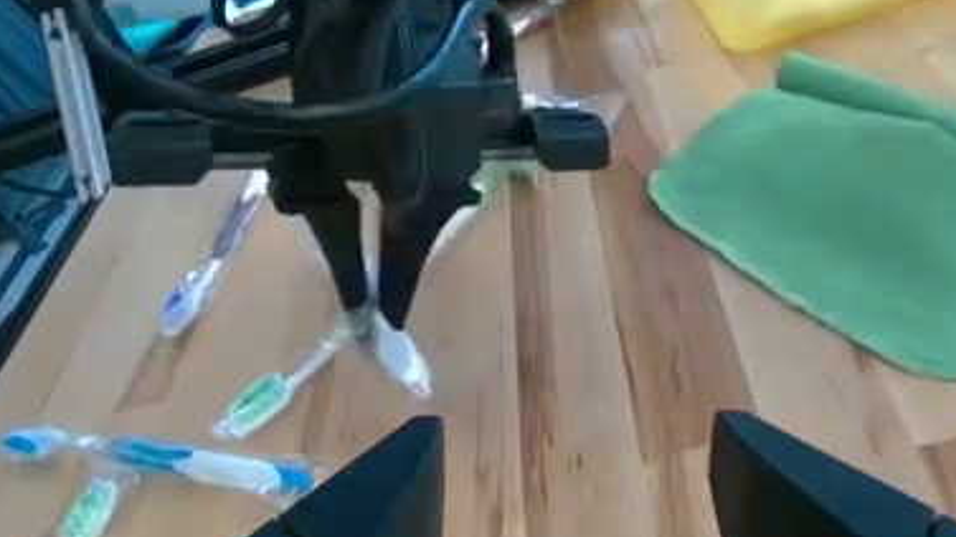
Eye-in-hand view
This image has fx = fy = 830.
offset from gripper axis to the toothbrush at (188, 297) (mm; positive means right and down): (-191, 103)
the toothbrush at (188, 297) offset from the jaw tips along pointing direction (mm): 330
